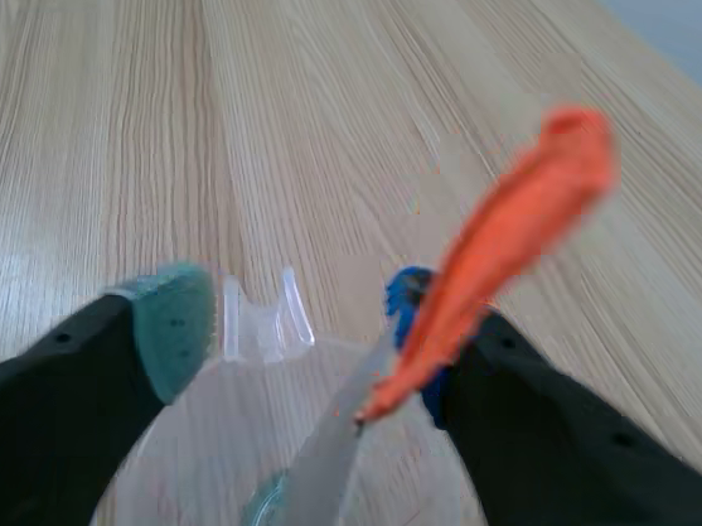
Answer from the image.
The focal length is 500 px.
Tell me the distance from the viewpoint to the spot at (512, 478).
6.9 centimeters

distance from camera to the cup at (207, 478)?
21.4 centimeters

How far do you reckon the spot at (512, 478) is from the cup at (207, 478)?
18.0 centimeters

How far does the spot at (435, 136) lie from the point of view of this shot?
36.3 centimeters

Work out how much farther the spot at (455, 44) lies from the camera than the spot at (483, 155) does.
9.1 centimeters

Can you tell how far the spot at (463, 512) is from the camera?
20.8 centimeters

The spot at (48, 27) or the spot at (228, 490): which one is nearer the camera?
the spot at (228, 490)

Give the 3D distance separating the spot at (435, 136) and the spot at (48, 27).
37.0 centimeters

